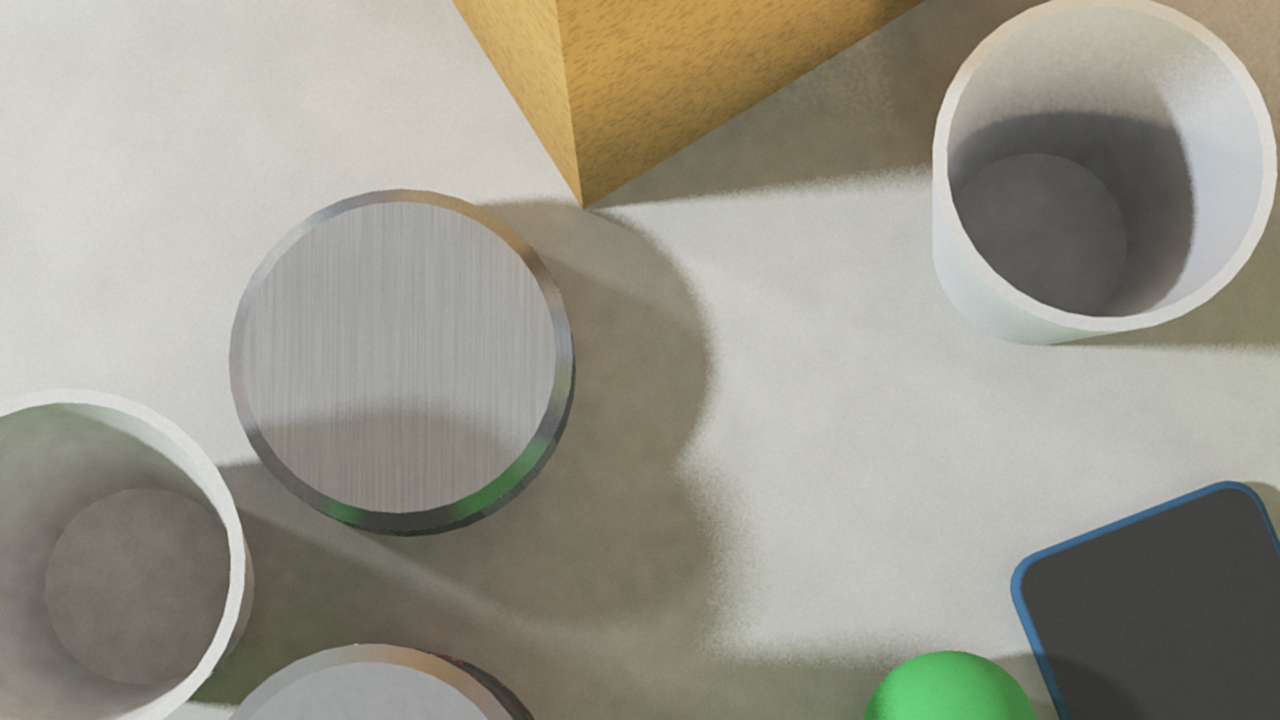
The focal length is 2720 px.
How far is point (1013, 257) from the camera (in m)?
0.700
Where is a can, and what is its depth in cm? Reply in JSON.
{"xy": [403, 362], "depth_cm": 66.6}
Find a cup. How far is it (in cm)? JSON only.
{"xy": [111, 560], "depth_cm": 69.2}
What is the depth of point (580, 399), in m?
0.700
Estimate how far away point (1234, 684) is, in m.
0.683
